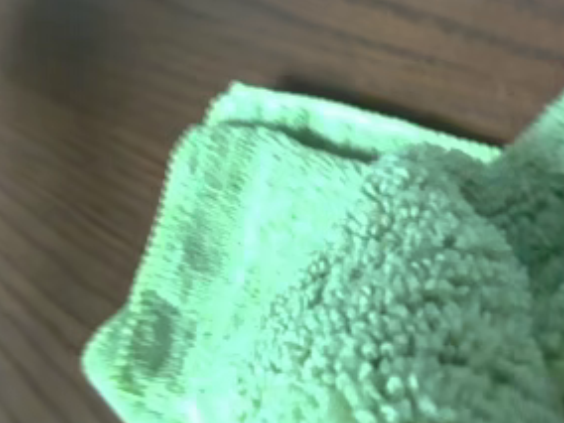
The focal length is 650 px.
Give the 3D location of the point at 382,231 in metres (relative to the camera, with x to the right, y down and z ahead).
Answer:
(0.013, 0.003, 0.082)

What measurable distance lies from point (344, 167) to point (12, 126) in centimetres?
17.4

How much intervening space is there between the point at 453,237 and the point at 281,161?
0.114m

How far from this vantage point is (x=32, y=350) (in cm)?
23.4

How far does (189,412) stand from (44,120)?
15.3 centimetres

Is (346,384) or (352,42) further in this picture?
(352,42)

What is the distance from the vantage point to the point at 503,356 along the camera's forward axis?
72 millimetres

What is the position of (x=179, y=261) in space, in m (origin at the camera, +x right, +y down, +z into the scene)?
(-0.032, 0.015, 0.198)

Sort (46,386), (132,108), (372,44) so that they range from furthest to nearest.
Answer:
1. (132,108)
2. (46,386)
3. (372,44)

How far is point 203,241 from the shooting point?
197mm

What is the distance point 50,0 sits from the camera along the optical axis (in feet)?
0.977

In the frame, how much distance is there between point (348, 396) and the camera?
0.068m

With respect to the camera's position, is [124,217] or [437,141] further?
[124,217]

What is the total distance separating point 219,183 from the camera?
19.9cm

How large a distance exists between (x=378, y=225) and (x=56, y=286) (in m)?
0.185

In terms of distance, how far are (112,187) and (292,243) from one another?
3.52 inches

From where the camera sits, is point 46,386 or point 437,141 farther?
point 46,386

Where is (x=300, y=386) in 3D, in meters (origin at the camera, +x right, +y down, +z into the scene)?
(0.002, 0.019, 0.071)

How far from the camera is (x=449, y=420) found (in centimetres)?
6.6

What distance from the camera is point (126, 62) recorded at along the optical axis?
0.841ft

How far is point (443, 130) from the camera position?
179 millimetres

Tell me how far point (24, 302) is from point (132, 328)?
7.3cm

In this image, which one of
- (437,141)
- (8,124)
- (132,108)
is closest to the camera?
(437,141)
